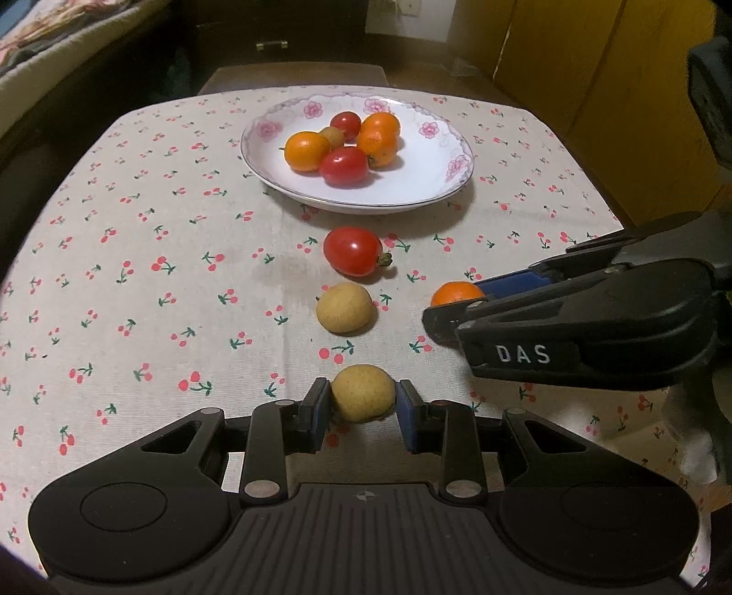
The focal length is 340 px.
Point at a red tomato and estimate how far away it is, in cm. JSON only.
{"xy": [352, 251], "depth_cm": 19.8}
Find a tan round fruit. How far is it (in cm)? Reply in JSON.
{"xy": [364, 391], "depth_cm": 14.6}
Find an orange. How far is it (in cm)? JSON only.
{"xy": [306, 149], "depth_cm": 23.8}
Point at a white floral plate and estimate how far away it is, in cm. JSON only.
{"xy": [433, 164], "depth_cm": 27.8}
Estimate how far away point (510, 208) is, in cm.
27.5
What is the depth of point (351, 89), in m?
0.359
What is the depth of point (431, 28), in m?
1.103
